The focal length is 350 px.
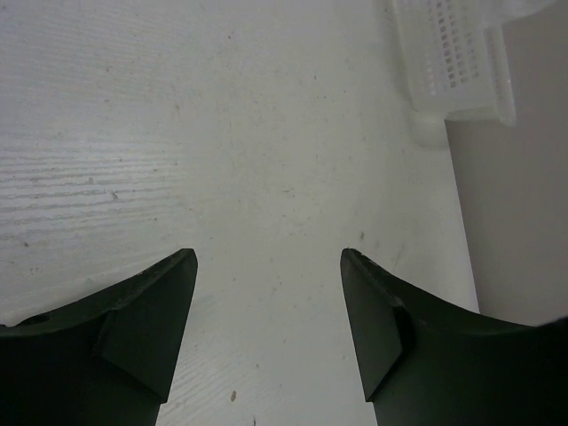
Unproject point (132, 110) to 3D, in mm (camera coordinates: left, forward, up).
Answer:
(77, 184, 57)

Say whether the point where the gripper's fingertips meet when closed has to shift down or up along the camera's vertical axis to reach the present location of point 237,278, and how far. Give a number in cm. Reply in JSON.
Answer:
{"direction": "down", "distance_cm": 2.2}

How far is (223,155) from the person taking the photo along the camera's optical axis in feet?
0.743

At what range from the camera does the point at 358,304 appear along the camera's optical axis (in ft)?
0.381

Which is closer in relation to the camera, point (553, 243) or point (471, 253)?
point (553, 243)

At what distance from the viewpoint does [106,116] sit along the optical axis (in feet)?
0.568

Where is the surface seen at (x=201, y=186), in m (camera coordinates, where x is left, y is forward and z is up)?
(0.046, 0.211, 0.019)

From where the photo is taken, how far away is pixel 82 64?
167 millimetres

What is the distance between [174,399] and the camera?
7.11 inches

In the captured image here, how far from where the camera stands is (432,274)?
1.575 ft

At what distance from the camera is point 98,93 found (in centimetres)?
17.1

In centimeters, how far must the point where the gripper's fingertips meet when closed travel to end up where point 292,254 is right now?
11.8

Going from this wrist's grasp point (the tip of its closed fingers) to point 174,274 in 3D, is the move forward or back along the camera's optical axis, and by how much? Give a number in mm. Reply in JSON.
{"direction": "back", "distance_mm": 27}

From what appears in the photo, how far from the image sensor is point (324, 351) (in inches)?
11.00

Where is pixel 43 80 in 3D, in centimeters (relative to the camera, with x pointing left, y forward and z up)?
(10.5, 15.4, 6.2)

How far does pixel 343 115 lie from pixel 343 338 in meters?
0.215

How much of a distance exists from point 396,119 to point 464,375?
443mm

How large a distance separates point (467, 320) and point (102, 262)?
0.154m

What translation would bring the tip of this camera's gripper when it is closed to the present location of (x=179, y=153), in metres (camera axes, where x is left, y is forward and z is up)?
(0.052, 0.053, 0.054)

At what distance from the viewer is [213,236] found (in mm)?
213

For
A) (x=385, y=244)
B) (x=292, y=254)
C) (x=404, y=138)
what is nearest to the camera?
(x=292, y=254)

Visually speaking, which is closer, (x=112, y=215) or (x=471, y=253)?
(x=112, y=215)

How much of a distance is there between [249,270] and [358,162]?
0.190m

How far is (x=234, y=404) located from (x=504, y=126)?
650 mm

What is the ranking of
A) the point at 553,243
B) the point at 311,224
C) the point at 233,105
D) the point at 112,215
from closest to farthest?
the point at 112,215 < the point at 233,105 < the point at 311,224 < the point at 553,243

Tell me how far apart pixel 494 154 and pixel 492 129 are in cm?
4.7

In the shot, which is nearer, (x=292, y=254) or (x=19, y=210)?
(x=19, y=210)
